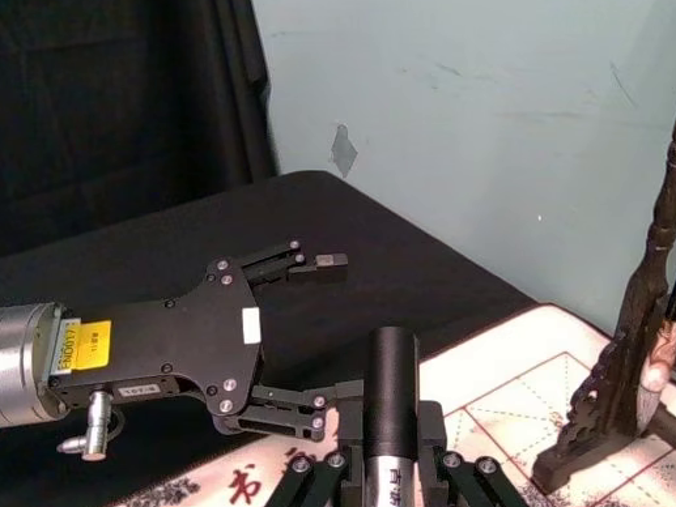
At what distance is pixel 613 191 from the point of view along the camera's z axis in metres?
0.357

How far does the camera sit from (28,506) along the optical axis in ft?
1.087

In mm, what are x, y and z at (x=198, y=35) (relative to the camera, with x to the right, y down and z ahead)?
(-214, -334, 800)

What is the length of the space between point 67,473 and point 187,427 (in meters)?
0.079

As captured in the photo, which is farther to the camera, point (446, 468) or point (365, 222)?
point (365, 222)

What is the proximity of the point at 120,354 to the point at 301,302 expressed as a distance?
0.249 metres

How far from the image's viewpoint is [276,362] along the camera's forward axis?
0.419m

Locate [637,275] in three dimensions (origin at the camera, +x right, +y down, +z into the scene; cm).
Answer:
(14.7, 1.1, 24.3)

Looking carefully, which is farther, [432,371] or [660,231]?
[432,371]

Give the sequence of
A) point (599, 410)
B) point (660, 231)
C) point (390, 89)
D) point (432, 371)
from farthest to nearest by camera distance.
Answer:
point (390, 89), point (432, 371), point (599, 410), point (660, 231)

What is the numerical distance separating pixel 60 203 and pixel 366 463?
2.600 feet

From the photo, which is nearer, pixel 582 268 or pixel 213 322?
pixel 213 322

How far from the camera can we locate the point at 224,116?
33.73 inches

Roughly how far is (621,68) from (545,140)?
81mm

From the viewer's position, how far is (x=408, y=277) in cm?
50.0

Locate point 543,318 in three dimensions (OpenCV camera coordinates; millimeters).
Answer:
(172, 54, 422)

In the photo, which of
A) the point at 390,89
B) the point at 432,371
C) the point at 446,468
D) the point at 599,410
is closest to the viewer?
the point at 446,468

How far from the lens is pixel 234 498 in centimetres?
31.9

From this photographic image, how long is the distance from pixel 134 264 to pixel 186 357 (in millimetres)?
380

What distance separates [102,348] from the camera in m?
0.247

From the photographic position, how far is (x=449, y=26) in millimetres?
449

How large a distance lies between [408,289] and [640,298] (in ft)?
0.831

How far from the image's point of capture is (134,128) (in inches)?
32.62
